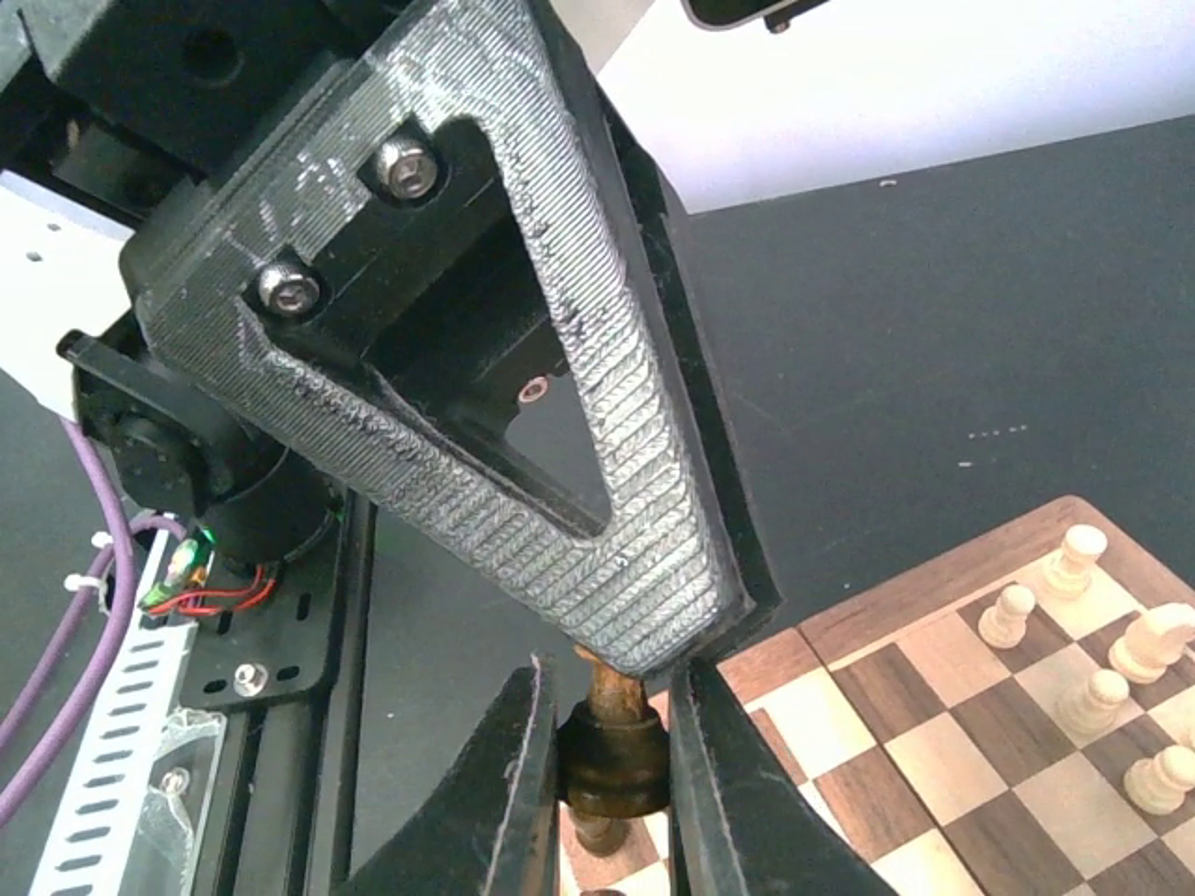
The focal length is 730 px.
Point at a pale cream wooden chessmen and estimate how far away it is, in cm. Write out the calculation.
Pixel: (1151, 644)
Endpoints: (1137, 620), (1176, 660)
Size in the image = √((1176 − 1137)² + (660 − 620)²) = 56 px
Physical size ≈ 1.9 cm
Distance = focal length × physical size / size in the image = 730 × 1.9 / 56 = 24.8 cm
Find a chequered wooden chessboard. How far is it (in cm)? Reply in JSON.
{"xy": [915, 732], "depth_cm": 26.3}
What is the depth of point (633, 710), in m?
0.093
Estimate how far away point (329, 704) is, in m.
0.332
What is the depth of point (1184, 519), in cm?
32.9
